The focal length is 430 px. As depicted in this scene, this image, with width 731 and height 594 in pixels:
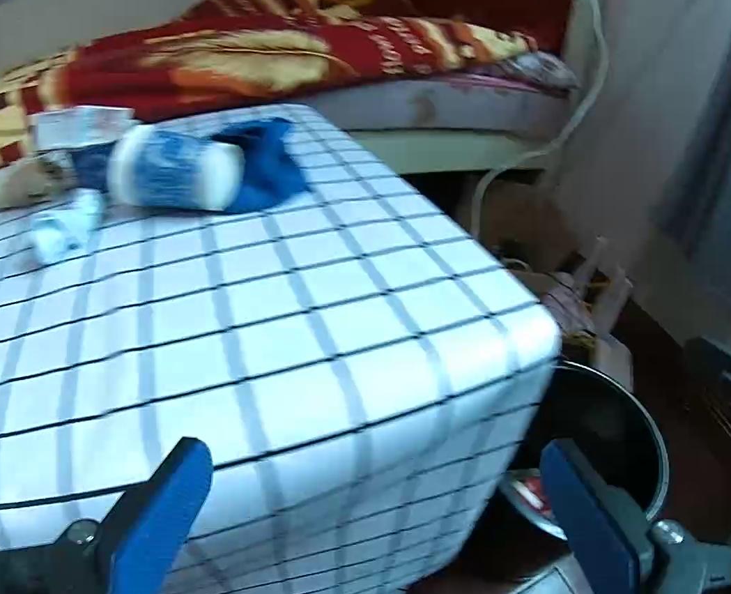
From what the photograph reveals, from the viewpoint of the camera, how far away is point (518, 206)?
104.1 centimetres

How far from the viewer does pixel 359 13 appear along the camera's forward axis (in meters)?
1.19

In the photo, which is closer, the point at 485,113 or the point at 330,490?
the point at 330,490

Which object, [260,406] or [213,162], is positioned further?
[213,162]

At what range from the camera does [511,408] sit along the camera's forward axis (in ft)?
0.79

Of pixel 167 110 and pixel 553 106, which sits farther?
pixel 553 106

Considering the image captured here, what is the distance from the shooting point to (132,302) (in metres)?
0.23

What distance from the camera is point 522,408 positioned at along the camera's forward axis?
0.25 meters

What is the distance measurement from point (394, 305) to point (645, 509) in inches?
14.85

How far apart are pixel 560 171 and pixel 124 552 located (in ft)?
3.91

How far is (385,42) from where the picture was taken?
0.66m

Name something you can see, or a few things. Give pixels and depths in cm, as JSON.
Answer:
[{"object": "flat pale packet", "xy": [81, 125], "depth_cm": 26.6}, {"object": "small crumpled wrapper", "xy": [63, 226], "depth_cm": 24.7}, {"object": "blue-and-white paper cup", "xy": [173, 177], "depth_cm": 27.6}, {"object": "brownish scrap", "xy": [18, 187], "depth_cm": 30.7}, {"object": "desk", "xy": [258, 337], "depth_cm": 21.0}, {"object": "blue rag", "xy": [265, 166], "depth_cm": 31.8}]

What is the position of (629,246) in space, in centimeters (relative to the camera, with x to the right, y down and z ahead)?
(63.8, -13.2, 88.8)

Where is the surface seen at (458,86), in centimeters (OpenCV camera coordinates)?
(17.9, -41.2, 74.7)

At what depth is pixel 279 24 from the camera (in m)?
0.86

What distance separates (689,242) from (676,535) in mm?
782

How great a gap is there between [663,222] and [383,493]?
72.3cm

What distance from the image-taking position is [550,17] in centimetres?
83.2
